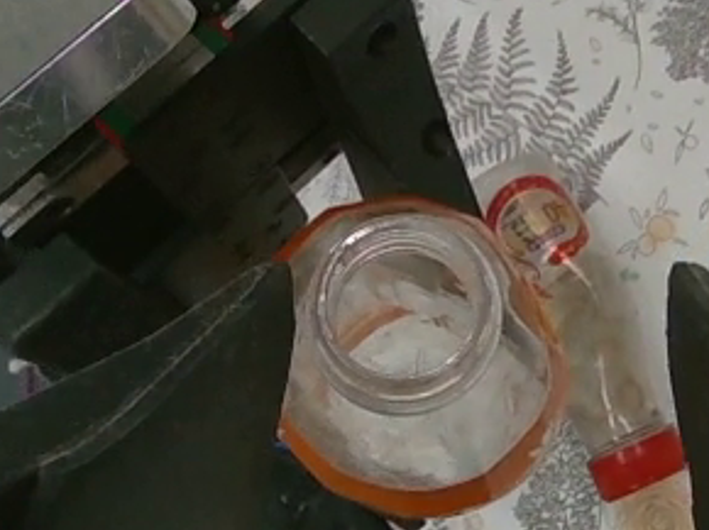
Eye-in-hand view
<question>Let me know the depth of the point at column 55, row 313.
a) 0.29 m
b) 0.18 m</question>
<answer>b</answer>
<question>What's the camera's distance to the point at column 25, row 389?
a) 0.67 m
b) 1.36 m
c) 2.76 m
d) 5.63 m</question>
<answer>a</answer>
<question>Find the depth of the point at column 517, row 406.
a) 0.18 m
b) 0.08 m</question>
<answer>a</answer>
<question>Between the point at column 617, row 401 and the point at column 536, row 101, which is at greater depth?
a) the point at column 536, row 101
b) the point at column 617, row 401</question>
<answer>a</answer>
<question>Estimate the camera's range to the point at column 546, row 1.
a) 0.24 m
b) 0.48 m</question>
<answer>b</answer>
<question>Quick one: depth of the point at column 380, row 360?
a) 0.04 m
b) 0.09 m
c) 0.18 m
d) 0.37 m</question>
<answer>c</answer>
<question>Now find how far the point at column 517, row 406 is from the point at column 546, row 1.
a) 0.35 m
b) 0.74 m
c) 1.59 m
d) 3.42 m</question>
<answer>a</answer>
